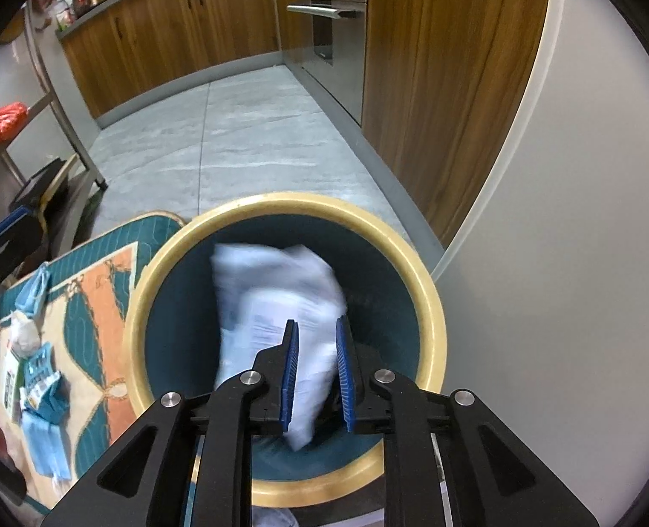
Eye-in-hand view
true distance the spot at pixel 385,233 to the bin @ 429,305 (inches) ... 2.8
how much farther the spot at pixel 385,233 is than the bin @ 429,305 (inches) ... 1.3
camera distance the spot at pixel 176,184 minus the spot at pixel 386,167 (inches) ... 5.1
